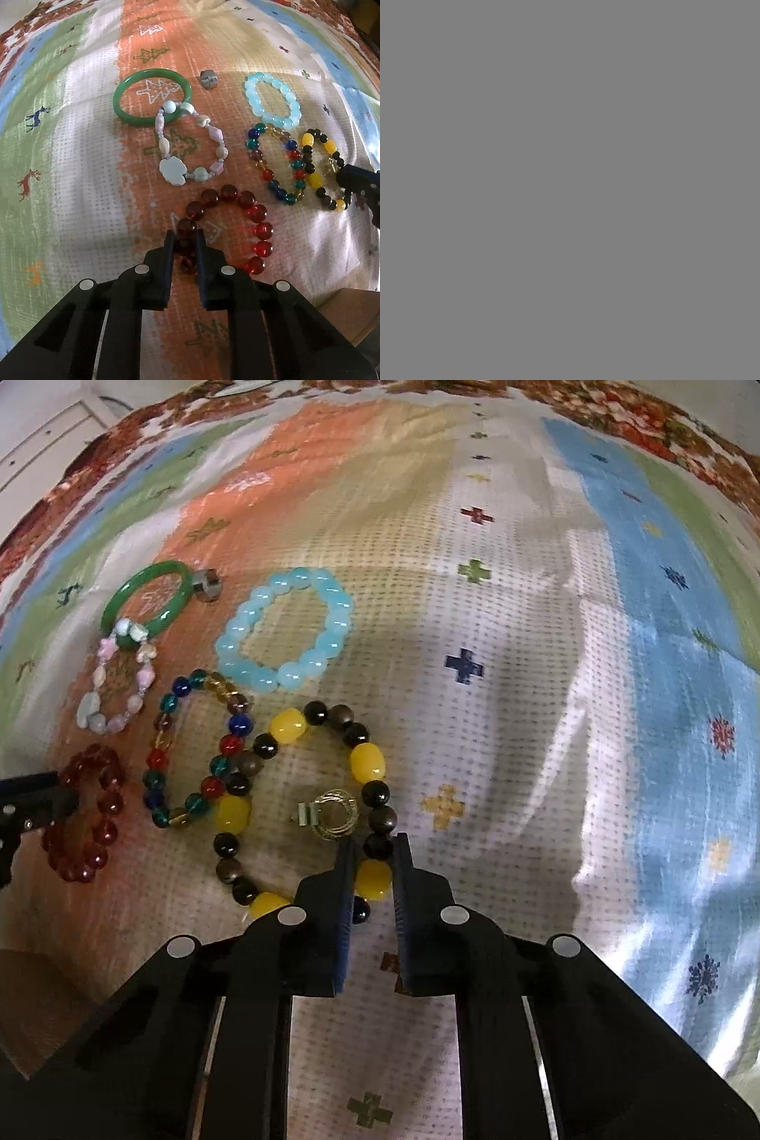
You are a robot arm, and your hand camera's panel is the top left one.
* **3D distance between the patterned cloth located at [64, 163] and the spot at [221, 215] (metres):** 0.13
* **depth reading for the patterned cloth located at [64, 163] (metres):** 0.12
* **spatial distance the spot at [274, 141] to the spot at [46, 247] (metres):** 0.21
* **Euclidean the spot at [38, 225]–the spot at [48, 187] (metres):** 0.03
* **distance between the spot at [81, 143] and the spot at [334, 212] (metres):** 0.24
